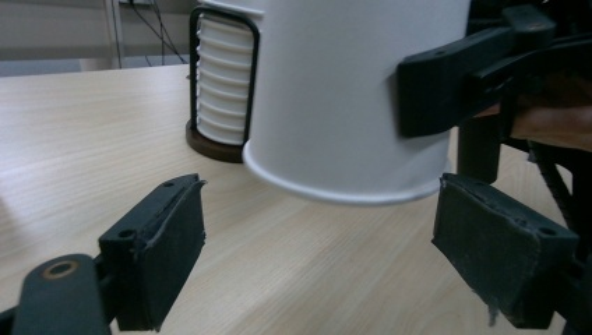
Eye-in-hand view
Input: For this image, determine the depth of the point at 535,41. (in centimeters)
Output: 9.4 centimeters or so.
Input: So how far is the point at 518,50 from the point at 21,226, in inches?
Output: Looks like 10.7 inches.
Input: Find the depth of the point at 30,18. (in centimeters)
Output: Somewhere near 121.4 centimeters.
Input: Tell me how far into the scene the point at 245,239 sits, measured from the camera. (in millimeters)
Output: I'd say 212 millimeters.
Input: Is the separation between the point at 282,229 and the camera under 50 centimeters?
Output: Yes.
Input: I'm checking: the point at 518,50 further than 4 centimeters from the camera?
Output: Yes.
